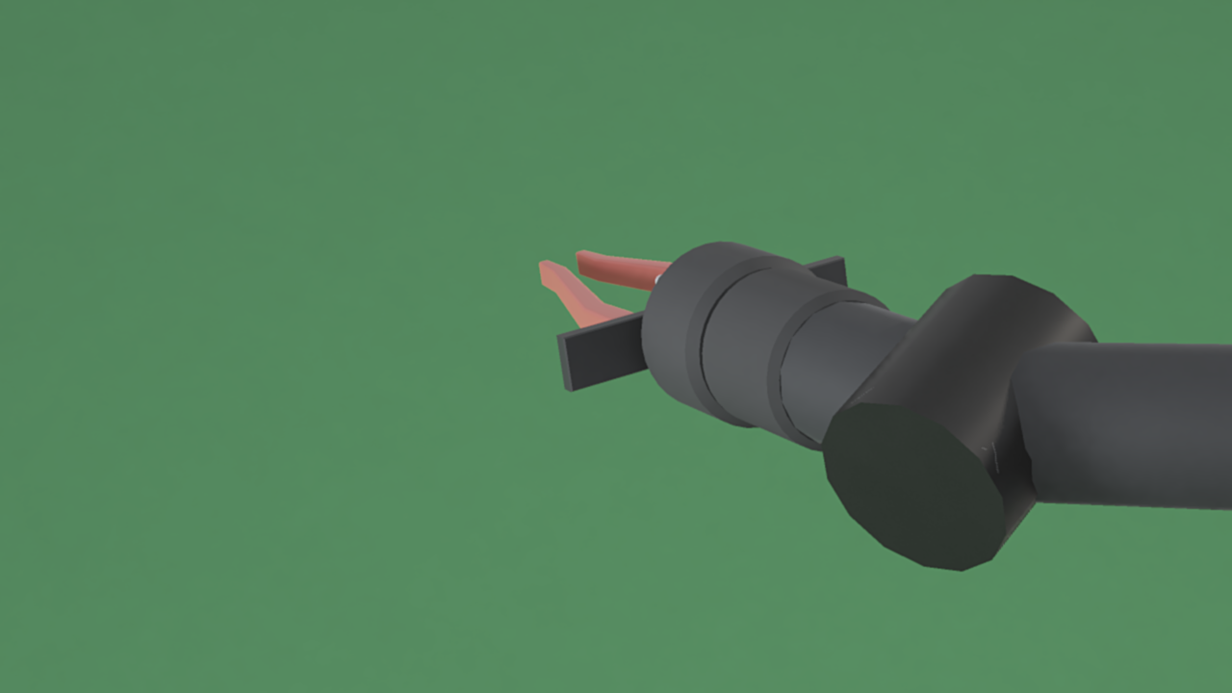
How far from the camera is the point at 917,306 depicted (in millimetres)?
2889

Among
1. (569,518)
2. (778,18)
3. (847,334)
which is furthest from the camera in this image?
(778,18)

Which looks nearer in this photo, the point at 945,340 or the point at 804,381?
the point at 945,340

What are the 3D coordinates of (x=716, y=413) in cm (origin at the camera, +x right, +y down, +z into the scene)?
(3.5, 2.3, 85.3)

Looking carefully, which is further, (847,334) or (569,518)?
(569,518)

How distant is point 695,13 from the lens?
3.31m

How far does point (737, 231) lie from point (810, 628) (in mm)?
620

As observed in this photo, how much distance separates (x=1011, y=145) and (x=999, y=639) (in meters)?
0.80

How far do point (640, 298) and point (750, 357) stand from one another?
2.09 meters

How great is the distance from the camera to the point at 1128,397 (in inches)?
27.91

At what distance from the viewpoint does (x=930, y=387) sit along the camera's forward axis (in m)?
0.72

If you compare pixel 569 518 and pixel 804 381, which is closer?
pixel 804 381

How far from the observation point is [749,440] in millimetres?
2734

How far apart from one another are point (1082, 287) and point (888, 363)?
222.1 cm

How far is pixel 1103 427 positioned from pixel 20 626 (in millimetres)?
2002

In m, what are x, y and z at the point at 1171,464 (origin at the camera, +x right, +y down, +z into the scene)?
(0.158, 0.033, 0.704)

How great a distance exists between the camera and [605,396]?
109.66 inches

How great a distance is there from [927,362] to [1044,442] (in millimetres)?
41

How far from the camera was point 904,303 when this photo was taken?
2893 mm

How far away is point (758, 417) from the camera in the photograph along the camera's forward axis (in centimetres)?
82.0

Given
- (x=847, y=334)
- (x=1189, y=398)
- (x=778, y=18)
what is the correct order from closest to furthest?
(x=1189, y=398) < (x=847, y=334) < (x=778, y=18)

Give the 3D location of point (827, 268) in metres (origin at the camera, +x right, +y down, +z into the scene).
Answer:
(0.077, -0.029, 0.906)

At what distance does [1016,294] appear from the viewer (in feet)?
2.45
